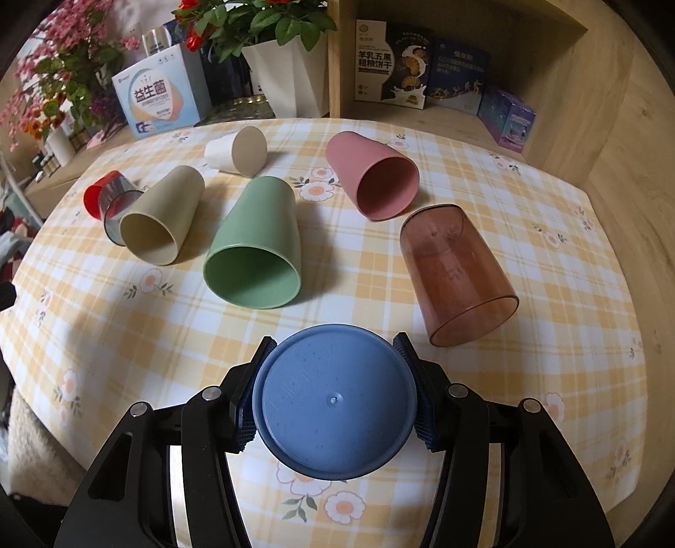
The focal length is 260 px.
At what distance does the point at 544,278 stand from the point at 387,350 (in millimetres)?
260

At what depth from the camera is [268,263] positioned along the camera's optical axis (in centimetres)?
22.6

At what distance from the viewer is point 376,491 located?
13.1 centimetres

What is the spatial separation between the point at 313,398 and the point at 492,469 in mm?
172

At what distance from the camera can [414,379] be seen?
8.5 centimetres

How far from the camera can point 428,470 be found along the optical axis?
0.447ft

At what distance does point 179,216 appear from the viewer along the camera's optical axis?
21.4 centimetres

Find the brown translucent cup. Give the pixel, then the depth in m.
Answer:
(456, 274), 0.152 m

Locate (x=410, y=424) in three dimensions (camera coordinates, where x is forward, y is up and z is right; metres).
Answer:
(0.071, -0.046, 0.024)

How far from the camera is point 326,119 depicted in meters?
0.386

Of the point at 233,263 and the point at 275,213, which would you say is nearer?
the point at 275,213

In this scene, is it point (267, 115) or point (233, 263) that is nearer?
point (233, 263)

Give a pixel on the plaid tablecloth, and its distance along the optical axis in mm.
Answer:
(549,358), 173 mm

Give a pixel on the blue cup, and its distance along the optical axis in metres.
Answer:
(333, 404), 0.075 metres

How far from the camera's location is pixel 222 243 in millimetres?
155

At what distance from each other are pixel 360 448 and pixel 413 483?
0.118 metres

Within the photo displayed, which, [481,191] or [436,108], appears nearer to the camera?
[481,191]

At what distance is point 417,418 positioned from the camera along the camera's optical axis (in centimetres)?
7.8

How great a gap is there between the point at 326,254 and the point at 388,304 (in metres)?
0.073

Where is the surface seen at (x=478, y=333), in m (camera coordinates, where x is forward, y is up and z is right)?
(0.180, -0.042, 0.115)
